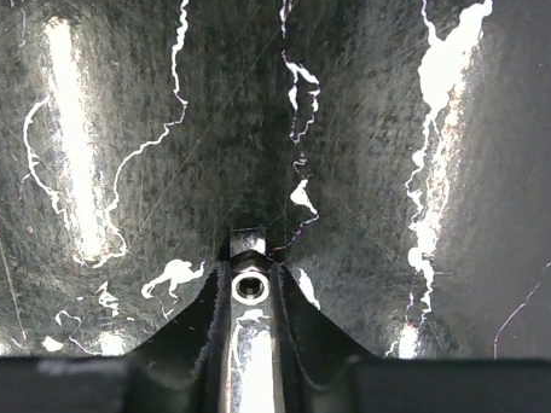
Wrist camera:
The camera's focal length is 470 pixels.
Operator: For this image, determine the depth of the spot at (427, 243). (in centimetres) Number only.
Robot: 15.1
Operator: If I'm looking through this camera, how far away is the spot at (525, 222) (centimetres)? Number only.
Robot: 14.9
Operator: Which is farther from the spot the photo was taken from, the spot at (274, 94) or the spot at (440, 222)?
Robot: spot at (440, 222)
Operator: What is the depth value of the spot at (199, 368) (centimetres)? Number only.
Robot: 7.1
Operator: Estimate how far from the lens the spot at (82, 319) is. (in centimetres) Number only.
Robot: 15.7
Operator: how about the spot at (62, 167), is it farther than 30 cm from the camera
True or false?
Robot: false
Operator: Length of the straight line joining the spot at (427, 243) and the spot at (440, 222) (centimetres)? Number only.
Robot: 0.8
